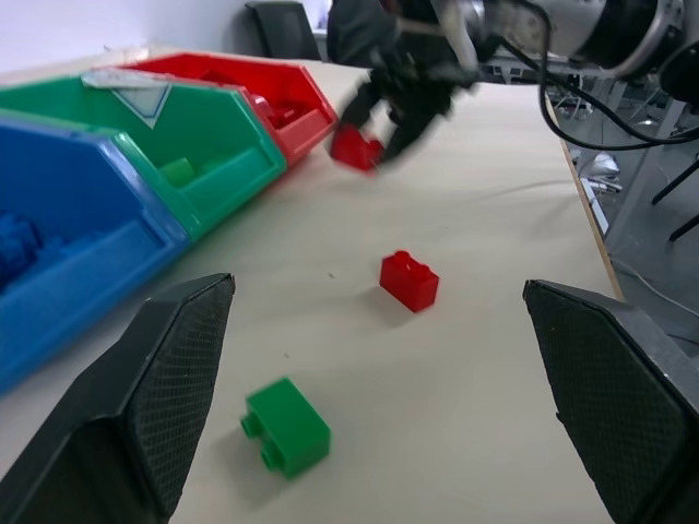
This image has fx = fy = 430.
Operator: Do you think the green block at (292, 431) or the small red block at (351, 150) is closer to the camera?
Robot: Pretty sure it's the green block.
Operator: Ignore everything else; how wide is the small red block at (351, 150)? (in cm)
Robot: About 2.3 cm.
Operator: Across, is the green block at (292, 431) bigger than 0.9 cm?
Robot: Yes
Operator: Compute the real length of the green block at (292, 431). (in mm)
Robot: around 33 mm
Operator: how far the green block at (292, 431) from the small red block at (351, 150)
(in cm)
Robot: Close to 22.3 cm.
